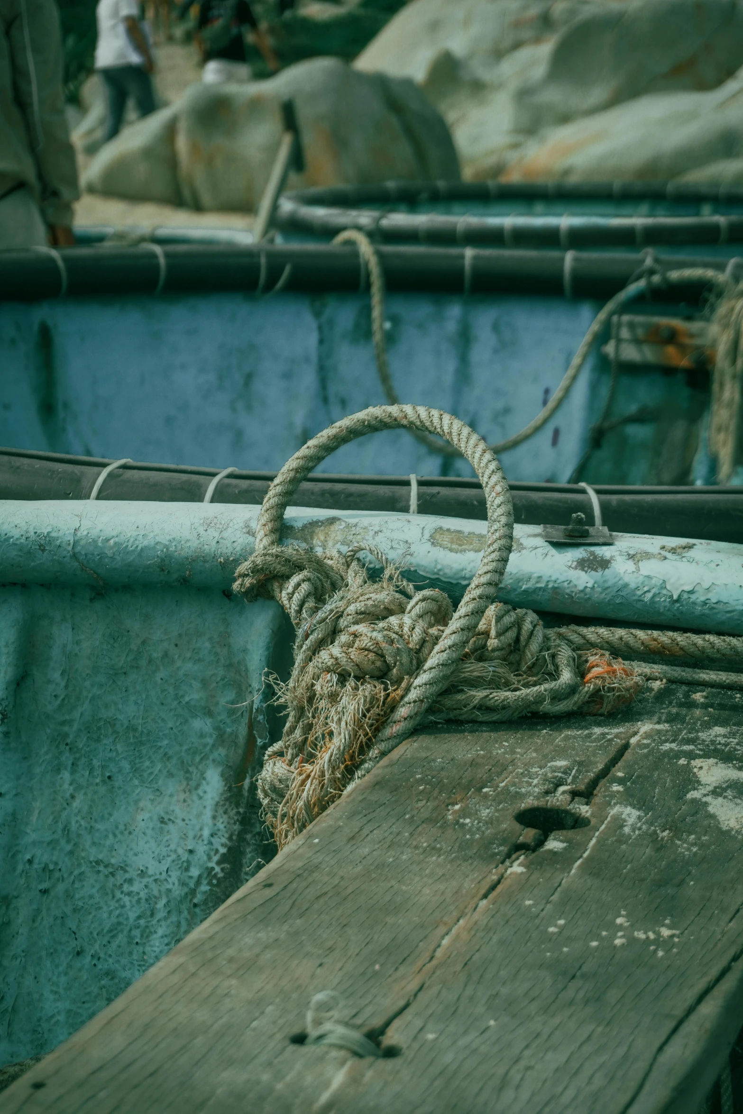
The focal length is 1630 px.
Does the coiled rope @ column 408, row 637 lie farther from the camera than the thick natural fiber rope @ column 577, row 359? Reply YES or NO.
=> NO
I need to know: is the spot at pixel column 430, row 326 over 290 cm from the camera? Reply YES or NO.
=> NO
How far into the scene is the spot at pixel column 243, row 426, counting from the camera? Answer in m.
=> 2.097 m, roughly.
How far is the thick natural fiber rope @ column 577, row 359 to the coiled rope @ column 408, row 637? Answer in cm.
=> Close to 74.1 cm.
